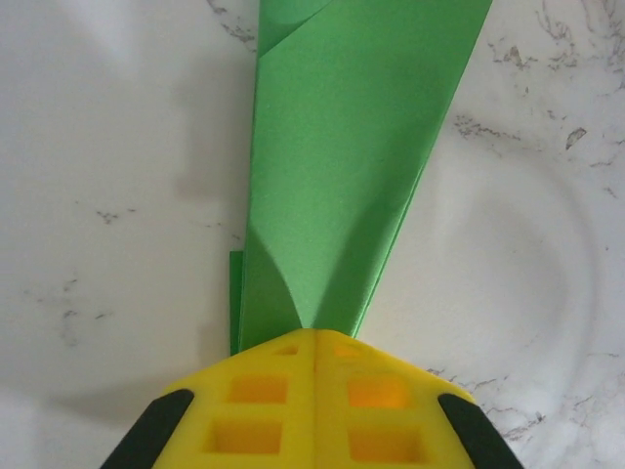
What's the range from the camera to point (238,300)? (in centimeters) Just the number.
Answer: 8.5
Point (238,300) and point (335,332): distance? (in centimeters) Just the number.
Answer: 2.4
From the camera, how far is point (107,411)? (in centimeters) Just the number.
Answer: 7.4
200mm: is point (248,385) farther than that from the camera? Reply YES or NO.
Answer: NO.
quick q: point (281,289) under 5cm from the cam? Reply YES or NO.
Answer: NO.
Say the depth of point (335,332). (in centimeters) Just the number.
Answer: 8.9
